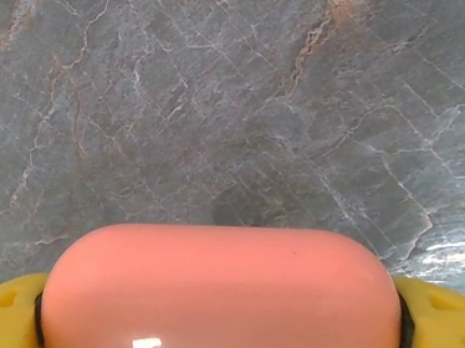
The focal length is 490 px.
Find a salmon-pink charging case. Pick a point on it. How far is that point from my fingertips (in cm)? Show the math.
Where the fingertips would meet: pixel (229, 303), depth ≈ 9.3 cm
Salmon-pink charging case: pixel (174, 323), depth ≈ 6.9 cm
Ahead = object depth - fingertip depth = 6.9 - 9.3 = -2.4 cm
Right of the fingertips ≈ -0.8 cm
Down from the fingertips ≈ -0.6 cm
Straight-line distance = √(ahead² + right² + down²) = √((-2.4)² + (-0.8)² + (-0.6)²) = 2.6 cm
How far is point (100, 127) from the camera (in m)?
0.195
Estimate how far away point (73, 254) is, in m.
0.074
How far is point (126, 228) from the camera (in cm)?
7.8
